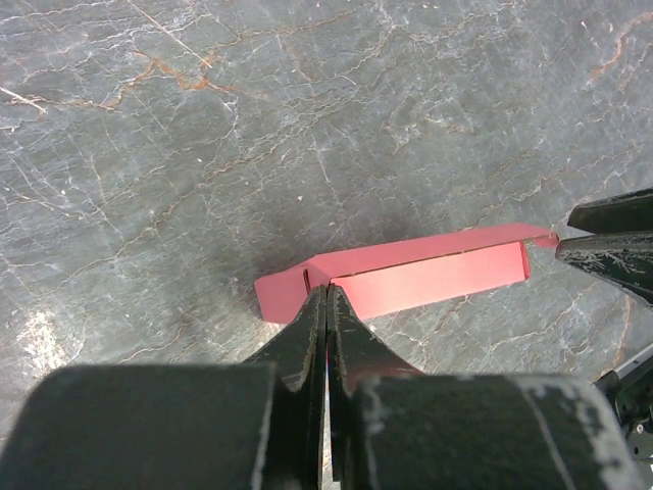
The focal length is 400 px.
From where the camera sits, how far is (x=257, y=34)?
0.814 feet

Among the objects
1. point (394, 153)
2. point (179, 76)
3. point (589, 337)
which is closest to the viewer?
point (179, 76)

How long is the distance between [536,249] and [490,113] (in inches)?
4.72

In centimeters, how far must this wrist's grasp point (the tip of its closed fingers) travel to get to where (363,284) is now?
1.9

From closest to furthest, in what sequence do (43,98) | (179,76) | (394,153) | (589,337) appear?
(43,98)
(179,76)
(394,153)
(589,337)

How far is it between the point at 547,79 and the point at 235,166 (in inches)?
12.01

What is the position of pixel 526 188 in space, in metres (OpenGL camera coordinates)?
(0.165, 0.049, -0.338)

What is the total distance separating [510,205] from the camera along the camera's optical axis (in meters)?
0.327

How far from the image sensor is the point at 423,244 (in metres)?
0.195

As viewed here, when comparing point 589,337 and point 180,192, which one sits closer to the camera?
point 180,192

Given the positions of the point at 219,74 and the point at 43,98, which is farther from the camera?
the point at 219,74

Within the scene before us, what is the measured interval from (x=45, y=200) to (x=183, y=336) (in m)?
0.095

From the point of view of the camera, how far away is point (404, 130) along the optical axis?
289mm

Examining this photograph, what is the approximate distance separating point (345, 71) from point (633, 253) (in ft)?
0.656

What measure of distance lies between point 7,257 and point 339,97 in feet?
0.677

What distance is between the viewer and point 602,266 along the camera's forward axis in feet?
0.601

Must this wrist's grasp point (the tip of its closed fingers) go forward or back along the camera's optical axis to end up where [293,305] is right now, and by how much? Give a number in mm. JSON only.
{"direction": "forward", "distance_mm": 36}

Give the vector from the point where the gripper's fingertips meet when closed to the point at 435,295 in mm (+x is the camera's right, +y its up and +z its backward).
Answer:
(50, -4, -38)

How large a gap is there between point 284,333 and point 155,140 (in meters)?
0.165

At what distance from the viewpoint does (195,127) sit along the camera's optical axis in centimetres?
22.7

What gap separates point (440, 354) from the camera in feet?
0.930

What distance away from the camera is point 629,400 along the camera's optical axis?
0.355 metres

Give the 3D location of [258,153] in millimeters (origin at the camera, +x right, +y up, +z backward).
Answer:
(-45, 56, -241)

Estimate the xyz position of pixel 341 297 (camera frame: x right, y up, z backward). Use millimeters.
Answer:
(3, -17, -134)

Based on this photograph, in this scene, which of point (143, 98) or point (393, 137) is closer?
point (143, 98)

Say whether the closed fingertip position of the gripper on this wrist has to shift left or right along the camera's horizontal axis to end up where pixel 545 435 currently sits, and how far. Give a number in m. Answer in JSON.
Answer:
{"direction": "right", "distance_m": 0.019}

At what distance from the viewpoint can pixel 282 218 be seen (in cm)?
24.3
